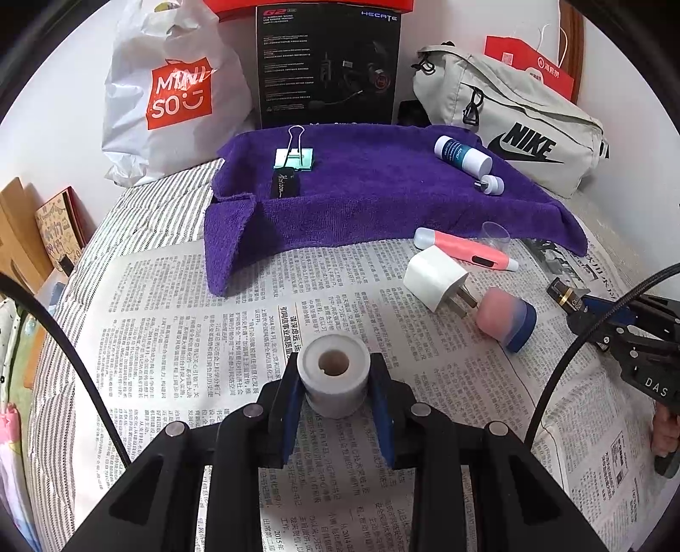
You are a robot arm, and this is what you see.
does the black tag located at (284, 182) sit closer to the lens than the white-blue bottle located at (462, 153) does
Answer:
Yep.
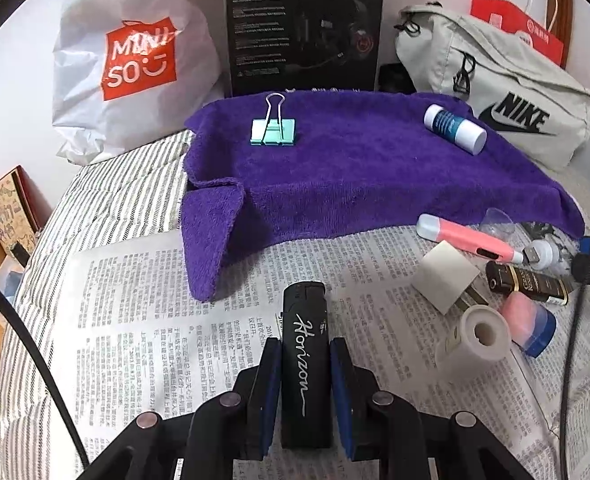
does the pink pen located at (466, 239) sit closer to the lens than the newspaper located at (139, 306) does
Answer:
Nope.
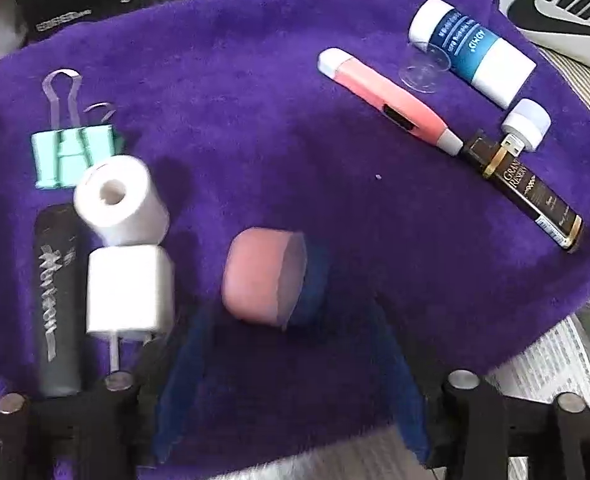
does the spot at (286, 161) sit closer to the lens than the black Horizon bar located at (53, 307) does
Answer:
Nope.
